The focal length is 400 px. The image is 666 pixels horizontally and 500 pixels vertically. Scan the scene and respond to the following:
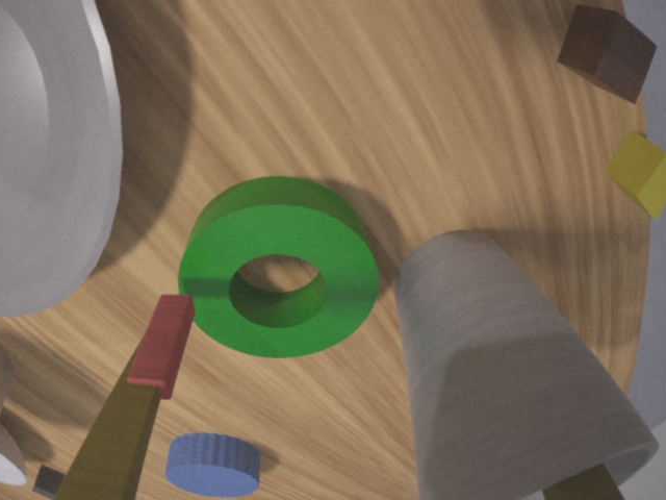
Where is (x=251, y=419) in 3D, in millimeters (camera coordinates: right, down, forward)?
(-44, 94, 203)

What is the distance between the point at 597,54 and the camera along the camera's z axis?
8.8 cm

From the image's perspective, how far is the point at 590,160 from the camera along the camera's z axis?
13.0 cm

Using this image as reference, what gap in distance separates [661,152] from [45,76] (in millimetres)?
208

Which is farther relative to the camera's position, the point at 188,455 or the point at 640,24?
the point at 640,24

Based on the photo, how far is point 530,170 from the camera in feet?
0.427

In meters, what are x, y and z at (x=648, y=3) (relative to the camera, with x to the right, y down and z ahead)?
(0.993, -0.739, 0.777)

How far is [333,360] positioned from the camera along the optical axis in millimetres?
178

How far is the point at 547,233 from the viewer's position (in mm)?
148

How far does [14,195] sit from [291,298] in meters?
0.112

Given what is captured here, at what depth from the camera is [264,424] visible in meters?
0.207

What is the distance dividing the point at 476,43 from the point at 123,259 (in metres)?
0.142

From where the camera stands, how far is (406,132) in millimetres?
118

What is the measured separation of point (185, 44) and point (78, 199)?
0.184 ft

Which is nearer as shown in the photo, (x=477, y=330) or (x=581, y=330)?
(x=477, y=330)

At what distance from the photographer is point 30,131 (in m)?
0.097

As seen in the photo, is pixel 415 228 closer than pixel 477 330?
No
